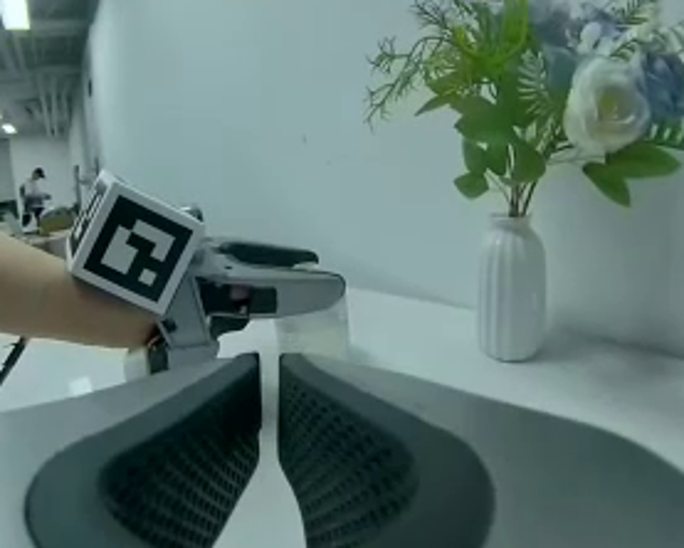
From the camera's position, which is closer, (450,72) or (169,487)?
(169,487)

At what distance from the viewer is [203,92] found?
33.52 inches

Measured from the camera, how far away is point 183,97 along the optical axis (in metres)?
0.968

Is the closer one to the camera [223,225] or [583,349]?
[583,349]

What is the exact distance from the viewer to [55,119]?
9.860 ft

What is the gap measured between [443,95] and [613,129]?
121 mm

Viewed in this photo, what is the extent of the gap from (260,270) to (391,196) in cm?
27.4

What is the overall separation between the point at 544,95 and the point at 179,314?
268 millimetres

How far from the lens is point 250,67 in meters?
0.653

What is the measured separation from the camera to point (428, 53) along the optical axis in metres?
0.227

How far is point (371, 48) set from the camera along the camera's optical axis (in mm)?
428

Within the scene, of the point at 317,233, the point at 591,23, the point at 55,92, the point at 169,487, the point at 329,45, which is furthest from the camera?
the point at 55,92

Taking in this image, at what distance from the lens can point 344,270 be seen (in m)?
0.606

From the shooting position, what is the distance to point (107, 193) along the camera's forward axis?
0.187 meters

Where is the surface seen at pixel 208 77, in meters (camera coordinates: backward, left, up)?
(-0.809, 0.331, 0.490)

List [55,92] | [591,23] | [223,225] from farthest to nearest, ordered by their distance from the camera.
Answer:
[55,92] > [223,225] > [591,23]

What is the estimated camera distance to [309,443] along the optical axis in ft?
0.324

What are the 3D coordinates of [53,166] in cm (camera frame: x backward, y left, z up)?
(-314.5, 309.1, 100.4)

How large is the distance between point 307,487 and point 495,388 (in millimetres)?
260

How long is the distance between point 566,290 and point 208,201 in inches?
34.66

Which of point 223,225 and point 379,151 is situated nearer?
point 379,151

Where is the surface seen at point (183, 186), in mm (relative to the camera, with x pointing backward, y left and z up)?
(-1120, 513, 272)

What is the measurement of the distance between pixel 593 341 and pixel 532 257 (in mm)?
120
